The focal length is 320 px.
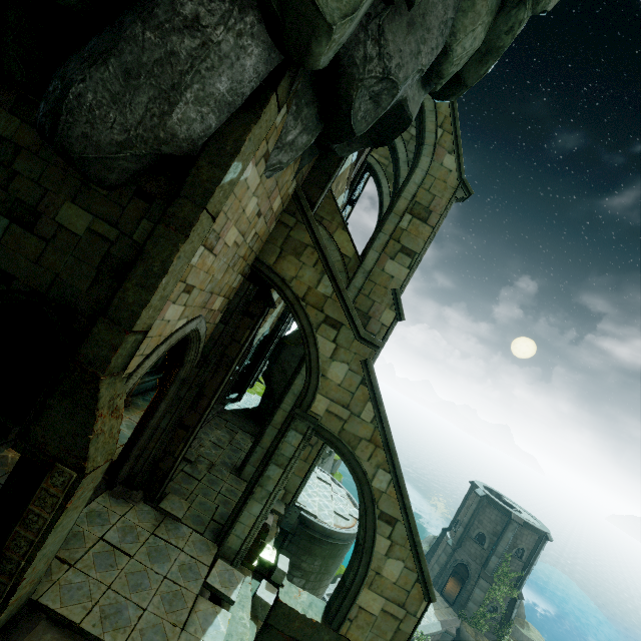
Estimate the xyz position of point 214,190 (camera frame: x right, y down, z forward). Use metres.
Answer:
(-1.82, -2.23, 5.52)

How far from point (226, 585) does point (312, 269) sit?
8.76 m

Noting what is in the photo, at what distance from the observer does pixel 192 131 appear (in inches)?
207

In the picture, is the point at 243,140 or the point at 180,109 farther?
the point at 243,140

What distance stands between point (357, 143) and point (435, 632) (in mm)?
32571

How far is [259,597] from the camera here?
8.83 meters

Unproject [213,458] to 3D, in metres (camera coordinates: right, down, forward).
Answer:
(-4.54, 5.87, 13.66)

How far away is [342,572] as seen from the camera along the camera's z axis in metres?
24.6

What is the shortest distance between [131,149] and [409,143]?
17.3m

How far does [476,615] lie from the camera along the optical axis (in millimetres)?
27375

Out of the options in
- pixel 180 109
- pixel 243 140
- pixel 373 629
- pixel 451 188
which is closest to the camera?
pixel 180 109

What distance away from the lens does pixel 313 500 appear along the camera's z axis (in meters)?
15.2

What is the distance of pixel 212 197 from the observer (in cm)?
555

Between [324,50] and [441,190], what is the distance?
1046 centimetres

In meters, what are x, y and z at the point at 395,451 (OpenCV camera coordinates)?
(2.17, 3.81, 9.34)

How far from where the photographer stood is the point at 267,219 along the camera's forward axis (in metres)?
8.73

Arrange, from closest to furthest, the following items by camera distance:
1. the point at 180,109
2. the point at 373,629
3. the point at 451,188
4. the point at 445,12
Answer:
the point at 180,109
the point at 445,12
the point at 373,629
the point at 451,188

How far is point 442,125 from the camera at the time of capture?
14125 millimetres

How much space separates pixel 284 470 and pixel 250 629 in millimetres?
3812

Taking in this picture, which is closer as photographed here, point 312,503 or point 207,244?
point 207,244

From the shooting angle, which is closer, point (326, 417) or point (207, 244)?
point (207, 244)

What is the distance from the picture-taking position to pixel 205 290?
734 centimetres

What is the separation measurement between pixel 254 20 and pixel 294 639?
14388 millimetres
